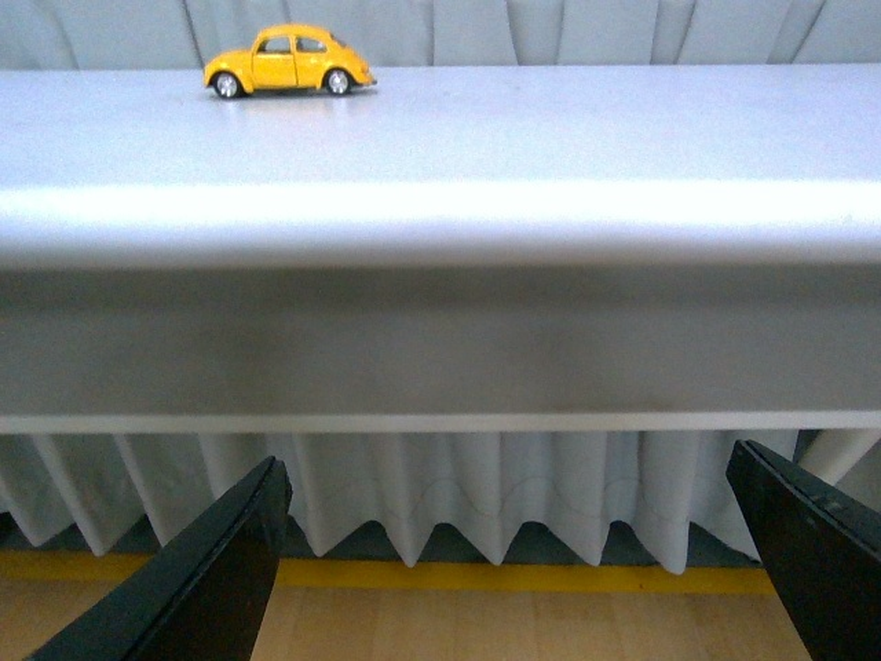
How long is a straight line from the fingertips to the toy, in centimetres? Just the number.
36.6
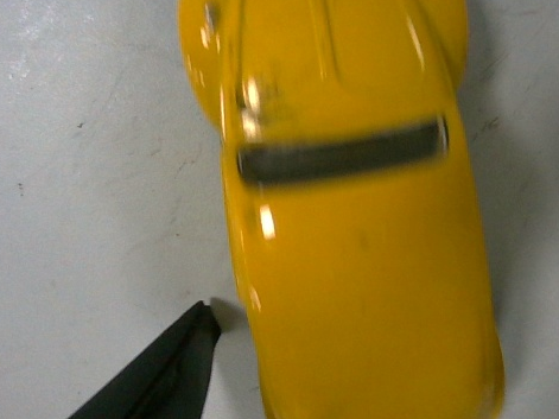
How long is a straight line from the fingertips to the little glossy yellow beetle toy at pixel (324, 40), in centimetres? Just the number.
5.6
